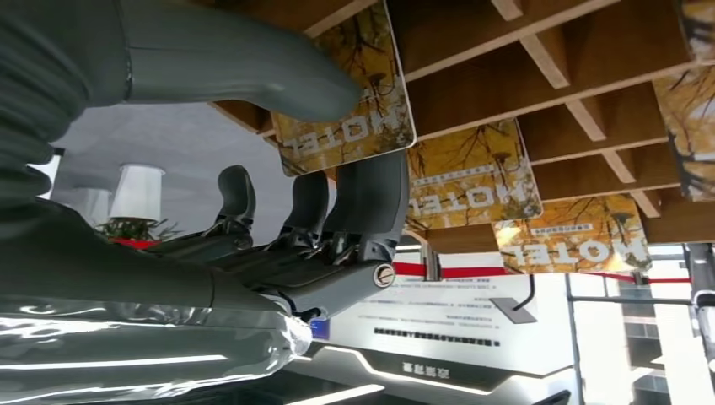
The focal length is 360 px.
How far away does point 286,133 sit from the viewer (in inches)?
4.90

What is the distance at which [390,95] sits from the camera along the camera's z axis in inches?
4.11

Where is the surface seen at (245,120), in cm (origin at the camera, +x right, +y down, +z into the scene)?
(-4.1, -3.2, 13.5)

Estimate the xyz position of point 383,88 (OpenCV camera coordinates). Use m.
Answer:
(0.008, -0.035, 0.105)

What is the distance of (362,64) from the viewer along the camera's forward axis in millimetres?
107

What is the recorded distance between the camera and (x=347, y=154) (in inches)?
4.49

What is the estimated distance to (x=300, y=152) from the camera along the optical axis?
4.84 inches

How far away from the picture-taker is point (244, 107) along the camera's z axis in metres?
0.14

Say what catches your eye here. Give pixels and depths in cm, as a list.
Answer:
- yellow card (384,94): 10.5 cm

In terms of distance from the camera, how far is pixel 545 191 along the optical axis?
0.15 metres

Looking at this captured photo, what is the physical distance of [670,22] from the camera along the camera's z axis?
0.10 meters
